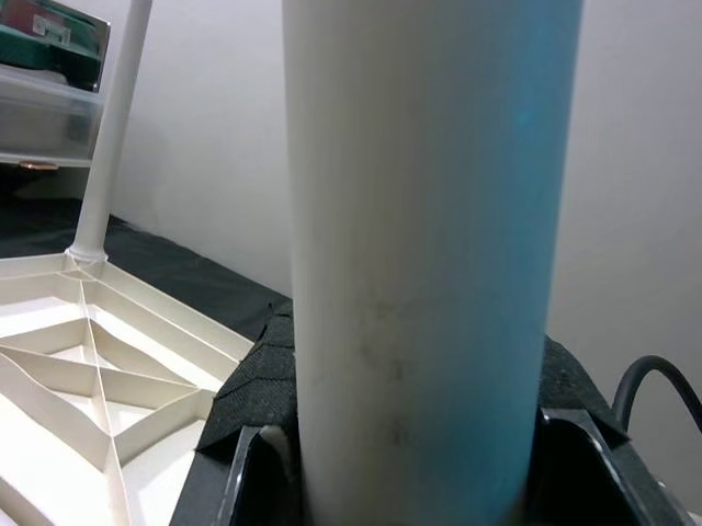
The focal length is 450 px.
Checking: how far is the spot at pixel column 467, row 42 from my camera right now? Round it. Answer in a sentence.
The z-distance from the camera to the spot at pixel column 467, row 42 is 0.05m.
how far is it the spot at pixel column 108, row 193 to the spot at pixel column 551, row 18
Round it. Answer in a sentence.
As the crow flies, the spot at pixel column 108, row 193 to the spot at pixel column 551, row 18 is 0.66m.
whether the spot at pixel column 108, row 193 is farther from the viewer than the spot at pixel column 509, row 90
Yes
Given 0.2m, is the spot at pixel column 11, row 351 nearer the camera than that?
No
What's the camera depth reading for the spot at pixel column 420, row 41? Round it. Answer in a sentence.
From where the picture was taken, the spot at pixel column 420, row 41 is about 0.05m away.
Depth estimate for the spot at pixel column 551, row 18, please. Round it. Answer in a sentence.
From the lens, the spot at pixel column 551, row 18 is about 0.05m away.
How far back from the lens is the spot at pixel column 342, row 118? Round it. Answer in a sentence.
Relative to the camera, the spot at pixel column 342, row 118 sits at a depth of 0.05m.
